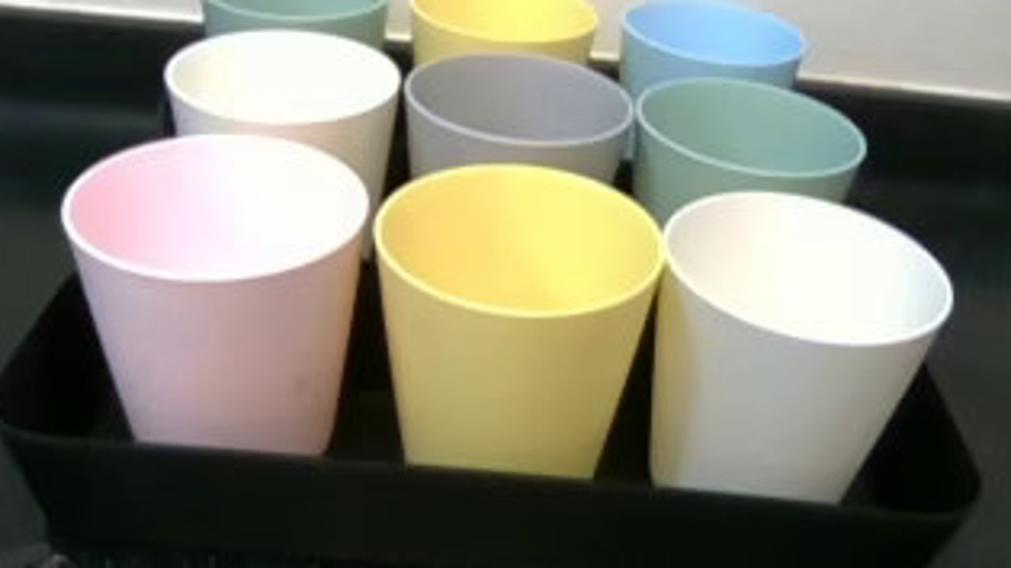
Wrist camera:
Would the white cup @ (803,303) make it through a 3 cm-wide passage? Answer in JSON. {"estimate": false}
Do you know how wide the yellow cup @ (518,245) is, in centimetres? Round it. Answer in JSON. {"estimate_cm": 6}
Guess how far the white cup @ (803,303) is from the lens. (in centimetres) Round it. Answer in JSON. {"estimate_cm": 30}
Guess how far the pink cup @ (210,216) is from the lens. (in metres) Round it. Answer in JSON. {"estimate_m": 0.30}
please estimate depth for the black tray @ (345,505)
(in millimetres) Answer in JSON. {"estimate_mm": 267}
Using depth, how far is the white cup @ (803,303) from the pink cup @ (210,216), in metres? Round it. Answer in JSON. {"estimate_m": 0.17}
